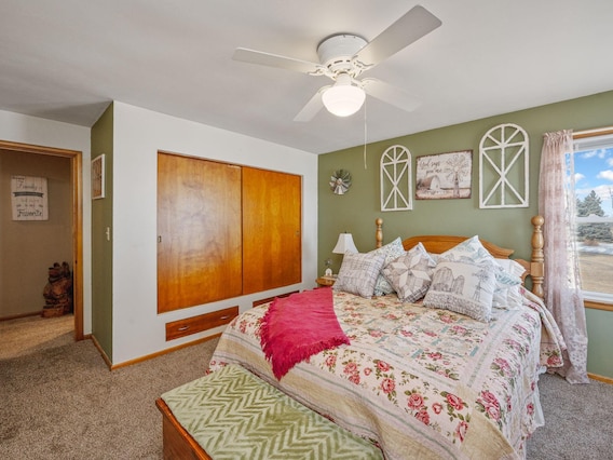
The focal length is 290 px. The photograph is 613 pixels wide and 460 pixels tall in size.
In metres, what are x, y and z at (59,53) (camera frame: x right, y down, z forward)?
(-1.57, -1.13, 1.93)

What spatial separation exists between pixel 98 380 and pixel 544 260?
4.01 m

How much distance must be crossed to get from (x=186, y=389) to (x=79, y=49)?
2136mm

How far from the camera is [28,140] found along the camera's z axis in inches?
119

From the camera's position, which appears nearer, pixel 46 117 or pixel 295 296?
pixel 295 296

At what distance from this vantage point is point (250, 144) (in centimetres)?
368

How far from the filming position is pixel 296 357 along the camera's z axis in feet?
4.93

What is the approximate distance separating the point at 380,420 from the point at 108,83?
2.89 metres

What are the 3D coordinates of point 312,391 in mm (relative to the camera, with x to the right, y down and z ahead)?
(34, 787, 1411)

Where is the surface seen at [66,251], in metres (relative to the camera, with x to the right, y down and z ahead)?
(-3.60, 0.32, 4.54)

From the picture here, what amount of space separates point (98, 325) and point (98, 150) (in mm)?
1813

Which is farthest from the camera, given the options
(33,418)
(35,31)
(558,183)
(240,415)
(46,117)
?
(46,117)

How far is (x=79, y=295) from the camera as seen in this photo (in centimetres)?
334

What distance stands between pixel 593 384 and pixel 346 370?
2414 mm

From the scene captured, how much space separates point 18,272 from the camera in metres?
4.17

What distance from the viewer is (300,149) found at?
4266mm

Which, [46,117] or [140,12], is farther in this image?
[46,117]

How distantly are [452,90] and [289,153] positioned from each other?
2.35 meters

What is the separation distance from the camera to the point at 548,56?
180cm

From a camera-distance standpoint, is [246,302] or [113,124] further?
[246,302]

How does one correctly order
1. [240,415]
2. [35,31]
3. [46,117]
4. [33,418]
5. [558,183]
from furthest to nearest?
[46,117] > [558,183] > [33,418] > [35,31] > [240,415]

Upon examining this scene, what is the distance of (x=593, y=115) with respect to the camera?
7.66 feet

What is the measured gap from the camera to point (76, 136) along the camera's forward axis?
10.8 feet
